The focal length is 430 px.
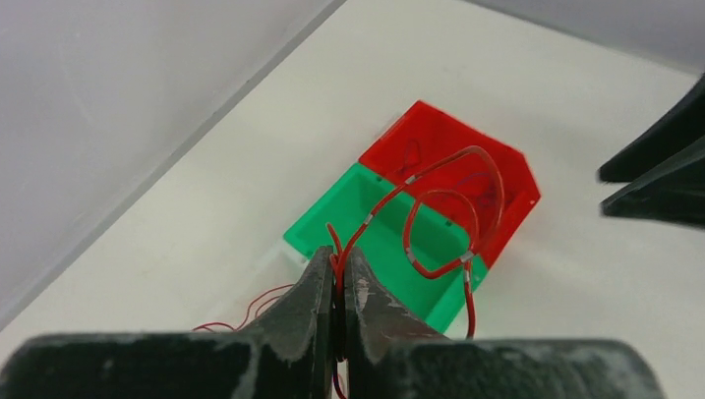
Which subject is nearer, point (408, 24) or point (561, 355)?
point (561, 355)

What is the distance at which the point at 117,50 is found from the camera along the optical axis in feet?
1.535

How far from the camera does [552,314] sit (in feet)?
1.484

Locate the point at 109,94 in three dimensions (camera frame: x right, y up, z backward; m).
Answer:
(-0.281, 0.121, -0.484)

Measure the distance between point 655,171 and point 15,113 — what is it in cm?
53.9

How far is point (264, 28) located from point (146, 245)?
14.68 inches

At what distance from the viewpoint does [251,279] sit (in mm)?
489

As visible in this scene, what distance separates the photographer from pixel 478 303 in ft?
1.519

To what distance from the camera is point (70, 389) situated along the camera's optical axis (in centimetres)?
3.1

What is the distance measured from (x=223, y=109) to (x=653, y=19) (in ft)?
2.257

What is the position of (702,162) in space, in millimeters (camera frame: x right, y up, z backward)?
(196, 21, -239)

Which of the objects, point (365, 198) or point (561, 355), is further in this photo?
point (365, 198)

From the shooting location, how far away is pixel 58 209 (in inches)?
19.36

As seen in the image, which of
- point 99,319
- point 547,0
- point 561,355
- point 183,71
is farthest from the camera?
point 547,0

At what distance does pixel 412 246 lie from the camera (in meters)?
0.499

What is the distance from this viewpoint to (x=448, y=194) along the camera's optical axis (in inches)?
20.71

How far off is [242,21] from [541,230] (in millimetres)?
496

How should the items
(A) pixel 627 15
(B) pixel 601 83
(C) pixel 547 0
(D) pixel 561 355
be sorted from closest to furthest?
(D) pixel 561 355, (B) pixel 601 83, (A) pixel 627 15, (C) pixel 547 0

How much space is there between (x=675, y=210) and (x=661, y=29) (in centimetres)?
58.4

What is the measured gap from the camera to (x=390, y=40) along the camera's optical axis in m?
0.698

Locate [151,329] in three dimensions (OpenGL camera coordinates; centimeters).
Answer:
(-22.3, -14.5, -46.5)

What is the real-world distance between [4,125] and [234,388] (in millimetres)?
504

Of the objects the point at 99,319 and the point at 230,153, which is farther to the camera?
the point at 230,153
